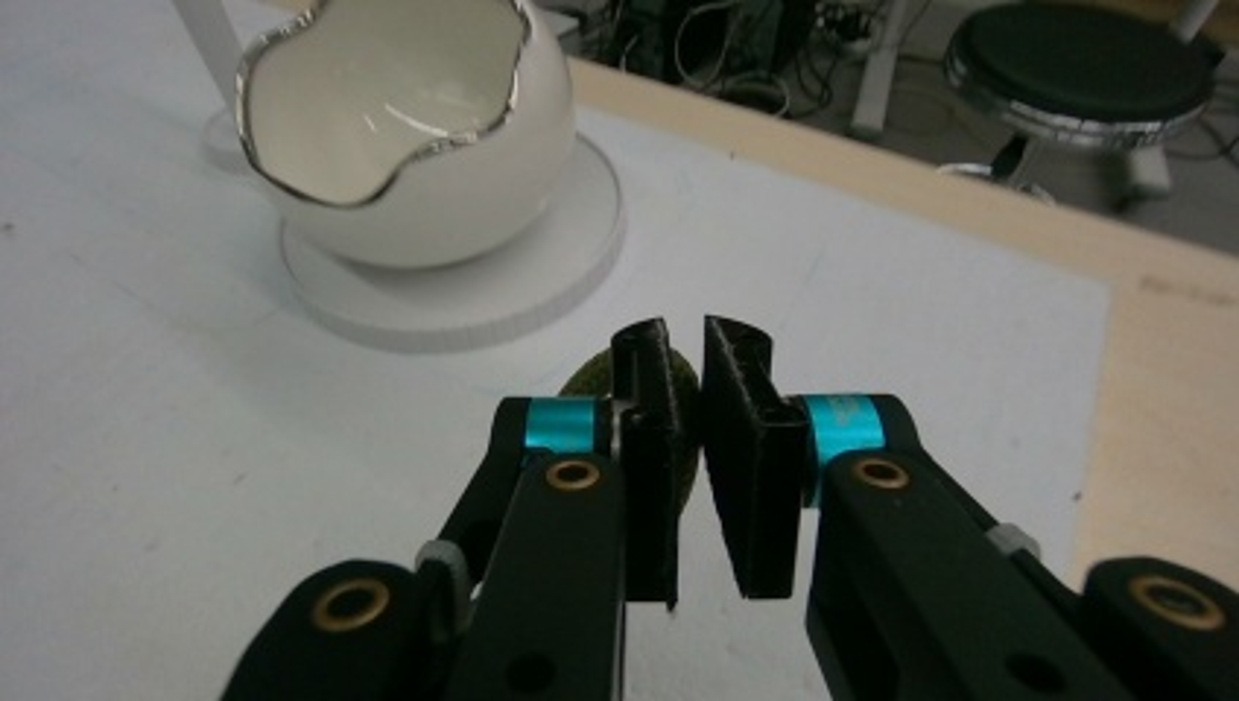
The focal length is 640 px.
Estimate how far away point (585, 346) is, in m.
0.271
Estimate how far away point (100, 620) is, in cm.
20.1
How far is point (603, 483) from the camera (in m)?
0.065
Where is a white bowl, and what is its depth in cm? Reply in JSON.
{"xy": [407, 121], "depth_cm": 29.0}
